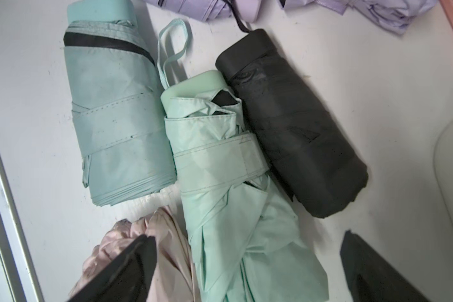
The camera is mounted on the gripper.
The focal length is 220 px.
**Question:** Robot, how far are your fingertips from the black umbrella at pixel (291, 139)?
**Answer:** Approx. 3.7 inches

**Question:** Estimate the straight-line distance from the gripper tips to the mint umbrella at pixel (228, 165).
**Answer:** Approx. 2.5 inches

